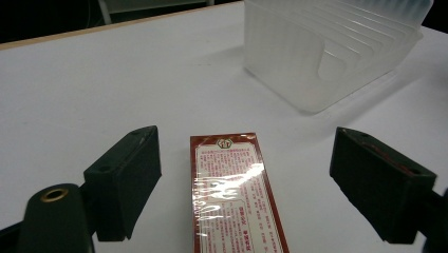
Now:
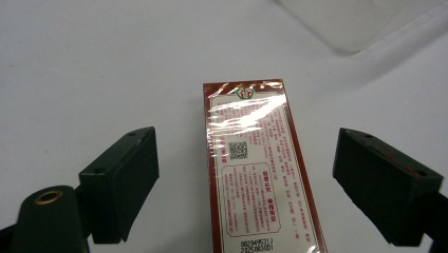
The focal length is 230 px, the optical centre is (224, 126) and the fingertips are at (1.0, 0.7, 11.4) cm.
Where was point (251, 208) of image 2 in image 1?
[228, 239]
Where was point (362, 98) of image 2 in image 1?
[325, 149]
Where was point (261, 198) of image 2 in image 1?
[237, 230]
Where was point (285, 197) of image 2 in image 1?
[258, 229]
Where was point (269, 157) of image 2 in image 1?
[245, 195]
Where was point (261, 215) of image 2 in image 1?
[237, 245]
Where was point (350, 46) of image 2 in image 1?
[311, 108]
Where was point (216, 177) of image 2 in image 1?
[198, 213]
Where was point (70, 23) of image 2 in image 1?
[81, 90]
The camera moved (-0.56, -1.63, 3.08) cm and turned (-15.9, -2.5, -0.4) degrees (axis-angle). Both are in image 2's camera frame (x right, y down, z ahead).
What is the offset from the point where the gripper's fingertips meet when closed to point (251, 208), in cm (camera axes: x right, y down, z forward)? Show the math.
Match in image 1: (228, 239)
Lens distortion: small
With the camera's turn undone = (228, 239) rotated by (15.9, 2.5, 0.4) degrees = (237, 168)
Parallax in y = 168 − 208 = -40 px
Pixels from centre = 168 − 126 = 42 px
Depth = (focal length × move down − pixels from centre × move ahead) ÷ parallax = (230 × (-1.63) − 42 × 3.08) ÷ (-40) = (-374.9 − 129.36) ÷ (-40) = -504.26 ÷ (-40) = 12.6 cm
Right of the camera = (x − centre x) × depth ÷ focal length = (251 − 224) × 12.6 ÷ 230 = 1.5 cm
Down from the camera = (y − centre y) × depth ÷ focal length = (208 − 126) × 12.6 ÷ 230 = 4.5 cm
Offset = (right, down, depth) − fingertips = (1.5, 4.5, 12.6) − (1.0, 0.7, 11.4) = (0.5, 3.8, 1.2) cm
Between the fingers? no
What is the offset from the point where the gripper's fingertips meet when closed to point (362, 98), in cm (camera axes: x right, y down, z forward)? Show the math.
Match in image 1: (325, 149)
Lens distortion: small
With the camera's turn undone = (325, 149) rotated by (15.9, 2.5, 0.4) degrees = (338, 85)
Parallax in x = 338 − 362 = -24 px
Pixels from centre = 338 − 224 = 114 px
Depth = (focal length × move right − pixels from centre × move ahead) ÷ parallax = (230 × (-0.56) − 114 × 3.08) ÷ (-24) = (-128.8 − 351.12) ÷ (-24) = -479.92 ÷ (-24) = 20.0 cm
Right of the camera ≈ 12.2 cm
Down from the camera ≈ -2.5 cm
Offset = (right, down, depth) − fingertips = (12.2, -2.5, 20.0) − (1.0, 0.7, 11.4) = (11.2, -3.2, 8.6) cm
Between the fingers? no
